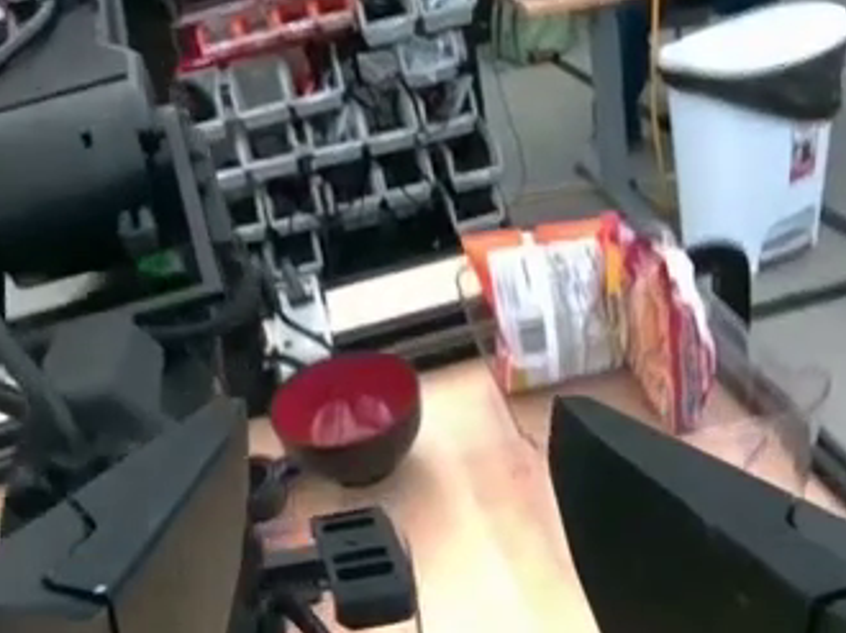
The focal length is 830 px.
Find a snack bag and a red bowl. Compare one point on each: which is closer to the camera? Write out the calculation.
Snack bag: pixel (667, 334), depth: about 54.9 cm
Red bowl: pixel (355, 375), depth: about 65.1 cm
Compare the depths: 54.9 < 65.1
Closer to the camera: snack bag
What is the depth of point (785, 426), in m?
0.448
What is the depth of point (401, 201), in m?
2.345
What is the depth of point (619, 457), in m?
0.085
